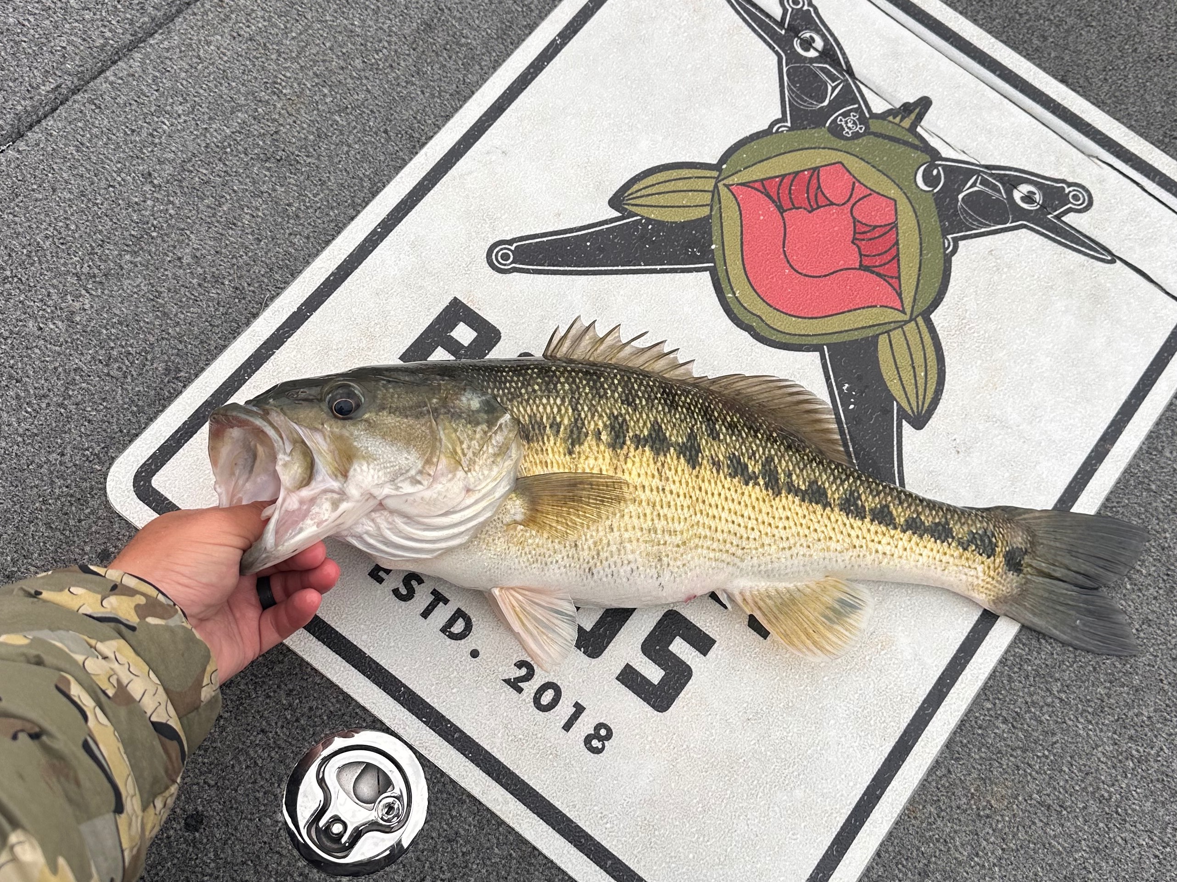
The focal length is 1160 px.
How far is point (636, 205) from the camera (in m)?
0.68
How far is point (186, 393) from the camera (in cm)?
64.5
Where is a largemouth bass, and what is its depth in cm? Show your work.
Position in the image: (641, 496)
Endpoints: (210, 439), (1128, 566)
Span in pixels = √((1128 − 210)² + (566 − 439)²) = 927 px
Actual span ≈ 46.0 cm
Depth = focal length × actual span / span in pixels = 1160 × 46.0 / 927 = 57.6 cm
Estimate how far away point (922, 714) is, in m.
0.62
